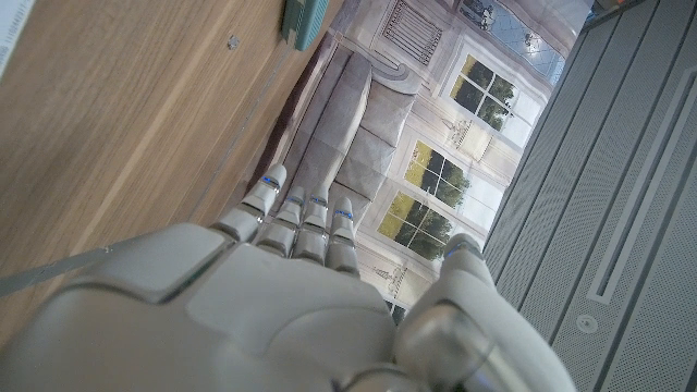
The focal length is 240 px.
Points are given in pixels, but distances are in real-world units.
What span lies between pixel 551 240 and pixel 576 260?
0.18m

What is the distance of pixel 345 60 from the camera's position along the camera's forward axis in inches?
31.77

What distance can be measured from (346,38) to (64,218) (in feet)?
2.72

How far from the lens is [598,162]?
141.9 cm

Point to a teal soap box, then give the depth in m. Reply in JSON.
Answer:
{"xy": [305, 16], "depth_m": 0.372}

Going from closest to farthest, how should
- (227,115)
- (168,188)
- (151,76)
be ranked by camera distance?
(151,76) → (168,188) → (227,115)

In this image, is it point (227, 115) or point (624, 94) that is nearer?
point (227, 115)

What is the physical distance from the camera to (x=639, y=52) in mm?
1568

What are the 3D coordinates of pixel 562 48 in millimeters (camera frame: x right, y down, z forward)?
(862, -587, 986)

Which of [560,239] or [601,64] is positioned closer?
[560,239]

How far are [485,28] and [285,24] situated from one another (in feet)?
2.83

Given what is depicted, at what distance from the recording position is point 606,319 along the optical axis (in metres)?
1.06

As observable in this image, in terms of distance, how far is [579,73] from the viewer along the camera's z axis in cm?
188.6

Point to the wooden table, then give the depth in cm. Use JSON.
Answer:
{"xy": [130, 120], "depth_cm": 20.4}

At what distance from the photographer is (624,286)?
1.06 m

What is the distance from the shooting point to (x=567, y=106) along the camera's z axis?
5.981 feet

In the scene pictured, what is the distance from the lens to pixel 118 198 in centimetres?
24.1

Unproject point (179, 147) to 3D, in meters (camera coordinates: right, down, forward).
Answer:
(-0.215, -0.066, 0.303)

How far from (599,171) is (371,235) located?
4.852 feet
